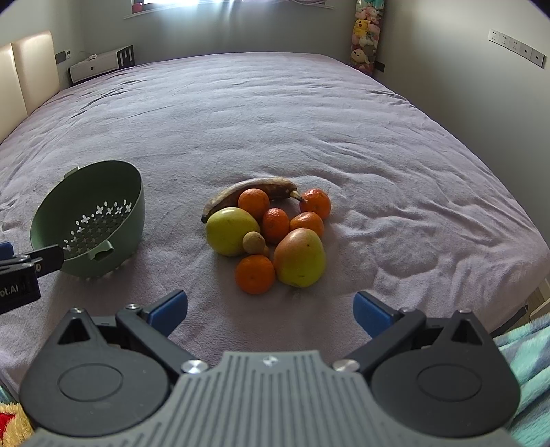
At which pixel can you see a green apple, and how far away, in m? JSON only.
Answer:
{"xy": [231, 231], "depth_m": 0.315}

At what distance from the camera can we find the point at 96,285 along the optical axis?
0.298m

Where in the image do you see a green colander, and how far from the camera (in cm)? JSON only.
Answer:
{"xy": [89, 220], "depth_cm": 37.5}

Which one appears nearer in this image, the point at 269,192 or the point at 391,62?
the point at 269,192

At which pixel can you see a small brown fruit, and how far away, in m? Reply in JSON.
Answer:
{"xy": [253, 243], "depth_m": 0.303}

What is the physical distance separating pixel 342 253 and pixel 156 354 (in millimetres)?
316

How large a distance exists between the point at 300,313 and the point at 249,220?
13.2 cm

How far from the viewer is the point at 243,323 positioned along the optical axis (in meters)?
0.282

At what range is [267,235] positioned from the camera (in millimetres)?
346

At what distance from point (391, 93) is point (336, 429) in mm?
1214

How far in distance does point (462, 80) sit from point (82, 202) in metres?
2.065

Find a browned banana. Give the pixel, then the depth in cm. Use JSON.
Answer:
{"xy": [259, 183], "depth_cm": 39.6}

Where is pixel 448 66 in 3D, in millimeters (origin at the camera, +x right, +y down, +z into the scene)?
(1277, -1188, 1230)

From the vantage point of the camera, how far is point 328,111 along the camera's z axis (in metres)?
0.688

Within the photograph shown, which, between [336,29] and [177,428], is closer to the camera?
[177,428]

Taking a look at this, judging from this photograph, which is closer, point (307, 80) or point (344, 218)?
point (344, 218)

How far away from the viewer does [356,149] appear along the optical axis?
540 mm

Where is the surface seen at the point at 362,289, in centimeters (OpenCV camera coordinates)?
(11.9, 7.5, 31.8)

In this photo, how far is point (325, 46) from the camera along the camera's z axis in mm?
1990

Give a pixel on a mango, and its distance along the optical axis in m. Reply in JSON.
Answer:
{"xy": [300, 258], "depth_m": 0.291}

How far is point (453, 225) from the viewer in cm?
39.9

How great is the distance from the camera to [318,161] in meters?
0.492
